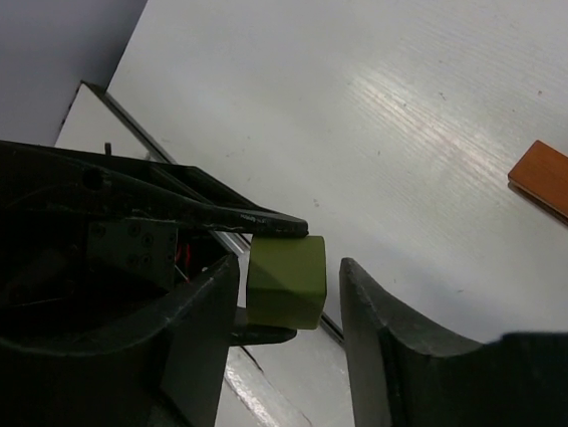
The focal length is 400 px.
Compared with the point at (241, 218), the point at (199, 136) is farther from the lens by 13.9 in.
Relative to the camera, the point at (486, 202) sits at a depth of 13.1 in.
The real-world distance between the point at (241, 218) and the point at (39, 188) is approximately 2.8 in.
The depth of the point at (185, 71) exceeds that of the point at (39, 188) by 15.2 in.
